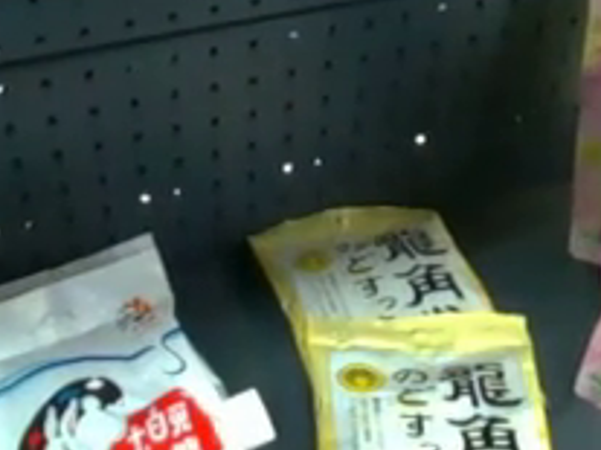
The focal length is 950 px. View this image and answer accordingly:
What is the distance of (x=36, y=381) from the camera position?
19.56 inches

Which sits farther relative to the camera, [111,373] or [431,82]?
[431,82]

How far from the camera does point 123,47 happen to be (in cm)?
54.8

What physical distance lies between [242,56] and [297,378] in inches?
7.61

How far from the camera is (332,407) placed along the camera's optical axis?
1.736ft

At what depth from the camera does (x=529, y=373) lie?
559mm

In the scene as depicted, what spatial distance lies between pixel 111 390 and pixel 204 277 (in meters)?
0.149

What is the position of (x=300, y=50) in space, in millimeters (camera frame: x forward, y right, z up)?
(593, -1, 102)

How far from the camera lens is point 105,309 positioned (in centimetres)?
53.8

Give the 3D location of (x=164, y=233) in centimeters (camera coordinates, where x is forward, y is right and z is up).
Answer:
(62.8, -9.0, -0.7)

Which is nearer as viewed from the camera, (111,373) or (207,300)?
(111,373)

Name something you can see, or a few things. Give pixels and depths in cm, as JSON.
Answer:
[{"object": "snack bags", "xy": [434, 445], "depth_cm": 51.1}]

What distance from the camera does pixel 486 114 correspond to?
0.677 m

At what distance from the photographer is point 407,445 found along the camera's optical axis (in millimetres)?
509

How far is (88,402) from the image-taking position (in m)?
0.490

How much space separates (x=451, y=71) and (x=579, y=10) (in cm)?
9.2

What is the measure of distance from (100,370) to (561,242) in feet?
1.111
